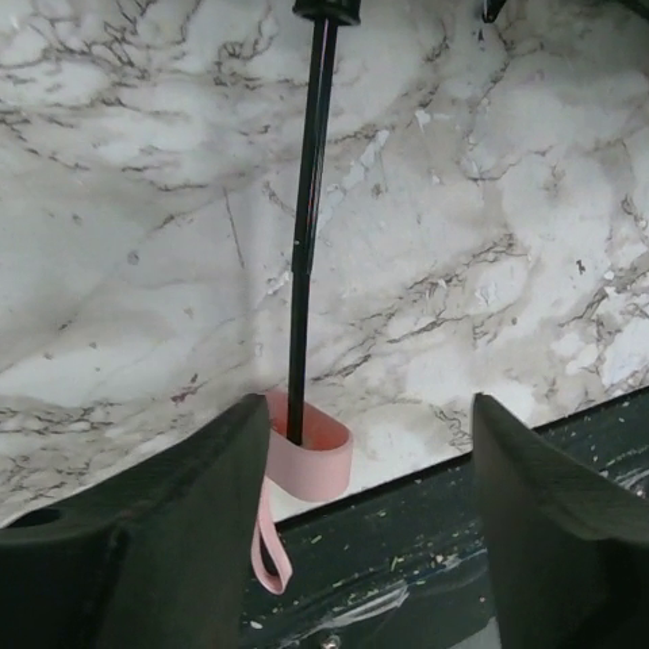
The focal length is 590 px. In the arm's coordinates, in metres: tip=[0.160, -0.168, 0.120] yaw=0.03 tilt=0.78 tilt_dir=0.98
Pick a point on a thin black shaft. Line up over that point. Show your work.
Thin black shaft: at (298, 371)
Spot straight below the gripper: (243, 317)
Error right in the image ~ 0.011 m
Error up in the image ~ -0.015 m
Image right, in the arm's axes = (cos(yaw), sin(yaw)) = (cos(0.03), sin(0.03)) = (1.000, 0.030)
Image up, in the arm's axes = (-sin(yaw), cos(yaw)) = (-0.030, 1.000)
Move = error right * image right + error up * image up = 0.011 * (1.000, 0.030) + (-0.015) * (-0.030, 1.000) = (0.011, -0.015) m
Goal = tip + move = (0.160, -0.168) + (0.011, -0.015) = (0.171, -0.183) m
Distance to move = sqrt(0.011**2 + (-0.015)**2) = 0.019 m
Lined up before moving (within 0.02 m)? 0.019 < 0.02, so yes
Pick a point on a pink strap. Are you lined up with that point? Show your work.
Pink strap: at (310, 469)
Spot straight below the gripper: (243, 317)
Error right in the image ~ 0.008 m
Error up in the image ~ -0.048 m
Image right, in the arm's axes = (cos(yaw), sin(yaw)) = (cos(0.03), sin(0.03)) = (1.000, 0.030)
Image up, in the arm's axes = (-sin(yaw), cos(yaw)) = (-0.030, 1.000)
Move = error right * image right + error up * image up = 0.008 * (1.000, 0.030) + (-0.048) * (-0.030, 1.000) = (0.009, -0.048) m
Goal = tip + move = (0.160, -0.168) + (0.009, -0.048) = (0.169, -0.216) m
Distance to move = sqrt(0.009**2 + (-0.048)**2) = 0.049 m
Lined up (within 0.02 m)? 0.049 >= 0.02, so no
